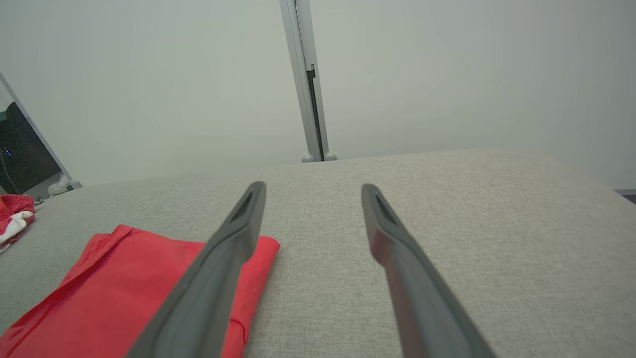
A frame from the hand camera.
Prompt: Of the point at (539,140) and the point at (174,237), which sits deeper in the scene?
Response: The point at (539,140)

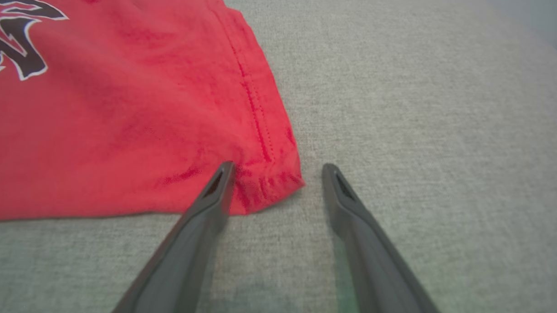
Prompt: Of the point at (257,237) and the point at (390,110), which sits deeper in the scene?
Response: The point at (390,110)

